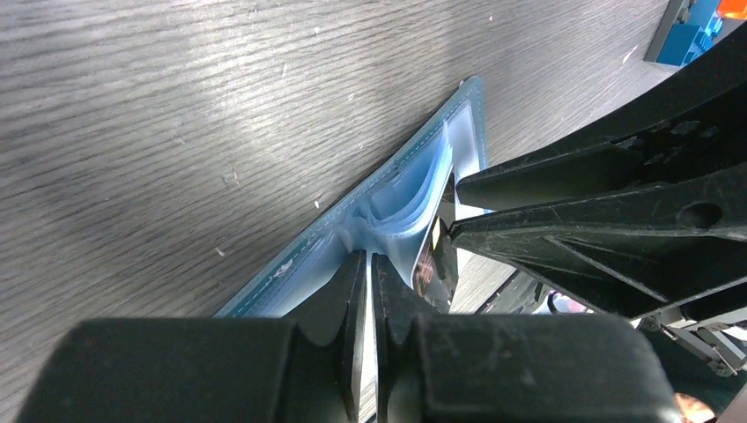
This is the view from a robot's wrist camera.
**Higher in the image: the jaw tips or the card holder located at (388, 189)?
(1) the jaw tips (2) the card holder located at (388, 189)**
2

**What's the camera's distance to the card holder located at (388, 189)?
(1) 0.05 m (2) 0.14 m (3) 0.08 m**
2

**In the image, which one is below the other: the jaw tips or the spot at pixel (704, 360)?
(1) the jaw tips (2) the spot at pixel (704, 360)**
2

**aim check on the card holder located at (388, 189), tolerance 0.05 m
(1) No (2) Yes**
2

